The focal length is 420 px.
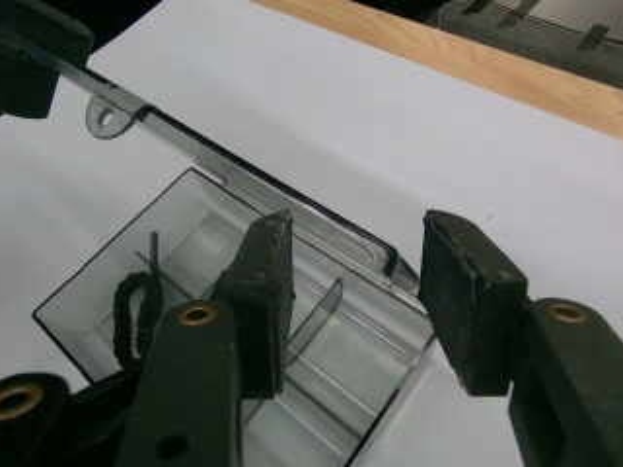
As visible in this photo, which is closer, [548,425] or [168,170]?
[548,425]

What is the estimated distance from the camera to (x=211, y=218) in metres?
0.301

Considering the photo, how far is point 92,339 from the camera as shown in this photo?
10.57 inches

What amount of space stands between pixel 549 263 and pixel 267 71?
28.2cm

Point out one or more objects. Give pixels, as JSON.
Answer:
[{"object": "lid", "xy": [215, 162]}]

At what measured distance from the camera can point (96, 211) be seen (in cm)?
32.9

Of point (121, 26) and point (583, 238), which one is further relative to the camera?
point (121, 26)

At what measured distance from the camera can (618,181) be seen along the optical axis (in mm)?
261

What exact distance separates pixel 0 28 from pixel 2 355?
0.200m

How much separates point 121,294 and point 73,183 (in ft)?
0.453

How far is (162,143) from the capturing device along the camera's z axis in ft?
1.171

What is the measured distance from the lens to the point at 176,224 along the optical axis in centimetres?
28.3

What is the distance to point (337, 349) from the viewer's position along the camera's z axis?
23.7 cm

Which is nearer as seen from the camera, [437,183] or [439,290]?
[439,290]

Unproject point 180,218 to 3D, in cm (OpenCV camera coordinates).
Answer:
(-8.6, -1.0, 28.2)

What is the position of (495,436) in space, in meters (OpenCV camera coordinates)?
(0.090, 0.100, 0.202)

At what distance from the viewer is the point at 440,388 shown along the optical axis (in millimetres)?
218

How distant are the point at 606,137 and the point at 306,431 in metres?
0.275
